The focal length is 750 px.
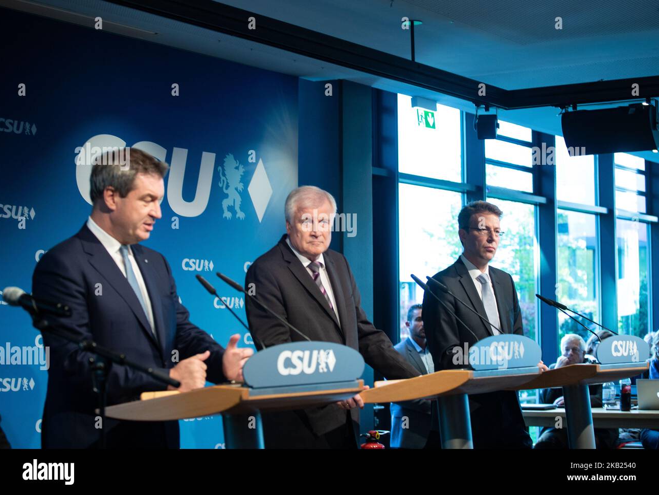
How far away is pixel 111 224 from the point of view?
234 cm

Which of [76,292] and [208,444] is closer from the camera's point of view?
[76,292]

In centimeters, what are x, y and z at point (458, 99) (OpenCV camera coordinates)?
(122, -140, 707)

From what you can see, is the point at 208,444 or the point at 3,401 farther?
the point at 208,444

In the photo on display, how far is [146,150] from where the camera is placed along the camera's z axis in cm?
502

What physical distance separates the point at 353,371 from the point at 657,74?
5704 mm

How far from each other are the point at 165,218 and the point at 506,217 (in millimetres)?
5097

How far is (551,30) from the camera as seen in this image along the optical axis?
554 centimetres

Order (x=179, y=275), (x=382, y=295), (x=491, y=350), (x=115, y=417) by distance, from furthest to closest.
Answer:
(x=382, y=295) → (x=179, y=275) → (x=491, y=350) → (x=115, y=417)

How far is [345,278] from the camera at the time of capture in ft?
9.95

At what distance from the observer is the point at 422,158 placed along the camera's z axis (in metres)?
7.70

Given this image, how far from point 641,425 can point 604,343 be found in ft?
7.05

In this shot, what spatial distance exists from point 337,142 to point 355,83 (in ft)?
1.87

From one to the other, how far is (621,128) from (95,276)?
4.87 metres

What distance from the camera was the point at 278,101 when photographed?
594 centimetres

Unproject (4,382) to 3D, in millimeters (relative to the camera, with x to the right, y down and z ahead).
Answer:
(-1890, 784, 4339)

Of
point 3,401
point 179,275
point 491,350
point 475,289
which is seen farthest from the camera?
point 179,275

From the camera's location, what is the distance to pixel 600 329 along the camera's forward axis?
9.92 metres

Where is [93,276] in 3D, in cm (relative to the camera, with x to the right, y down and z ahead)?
(-70, 9, 222)

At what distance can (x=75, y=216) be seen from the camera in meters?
4.68

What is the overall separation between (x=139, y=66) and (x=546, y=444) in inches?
156

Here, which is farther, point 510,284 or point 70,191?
point 70,191

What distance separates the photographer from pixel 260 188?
18.8 ft
